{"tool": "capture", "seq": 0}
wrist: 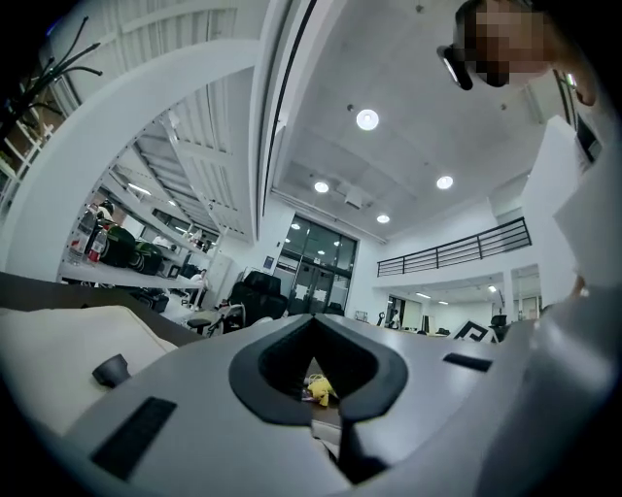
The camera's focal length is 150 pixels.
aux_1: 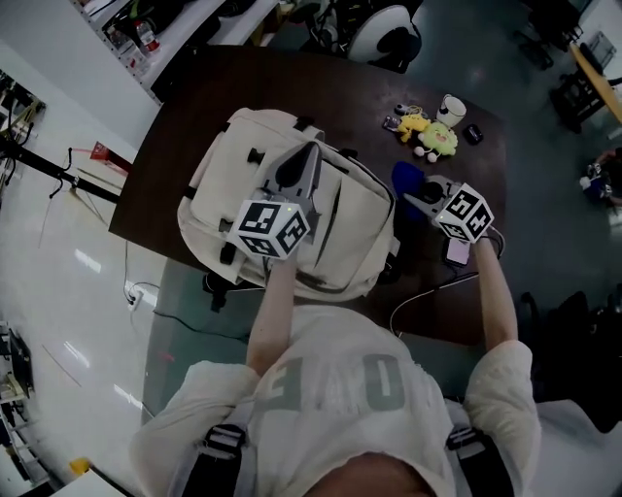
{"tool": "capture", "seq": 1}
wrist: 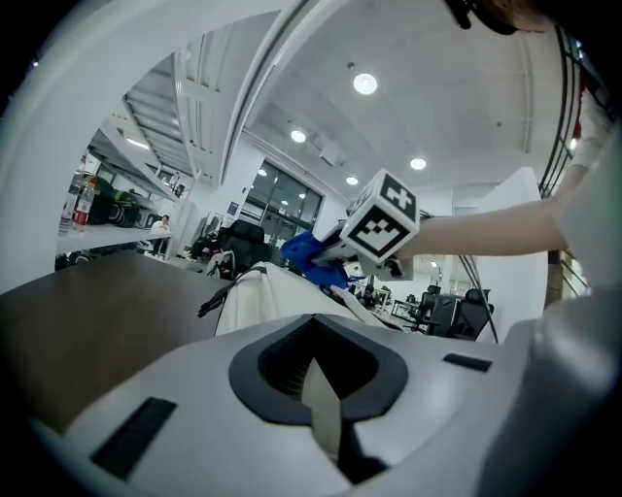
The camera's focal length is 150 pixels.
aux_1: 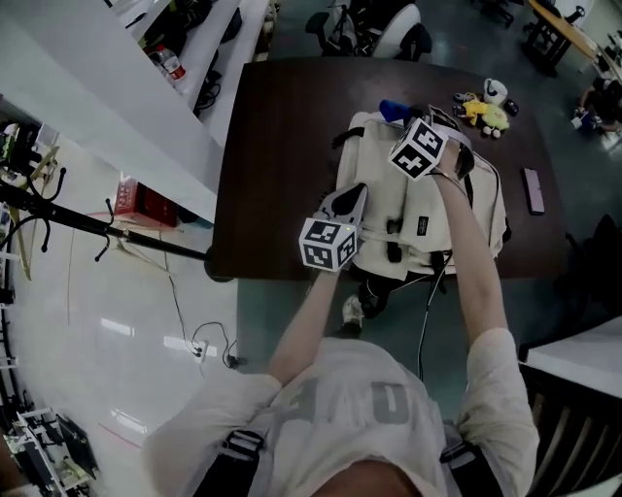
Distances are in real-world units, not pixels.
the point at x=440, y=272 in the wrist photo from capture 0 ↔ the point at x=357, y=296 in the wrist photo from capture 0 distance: 3.38 m
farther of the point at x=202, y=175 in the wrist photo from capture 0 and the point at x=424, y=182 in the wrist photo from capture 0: The point at x=424, y=182 in the wrist photo from capture 0
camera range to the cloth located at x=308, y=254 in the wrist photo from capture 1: 0.28 m
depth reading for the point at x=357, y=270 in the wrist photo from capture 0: 6.39 m
